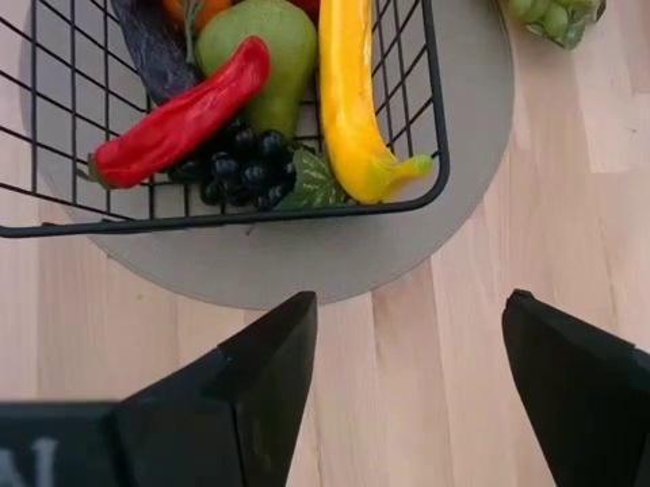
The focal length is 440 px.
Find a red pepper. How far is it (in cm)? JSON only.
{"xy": [180, 126], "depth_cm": 25.5}
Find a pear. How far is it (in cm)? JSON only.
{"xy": [270, 19], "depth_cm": 27.5}
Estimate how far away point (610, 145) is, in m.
0.372
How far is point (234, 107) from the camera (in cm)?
25.4
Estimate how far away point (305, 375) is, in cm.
10.0
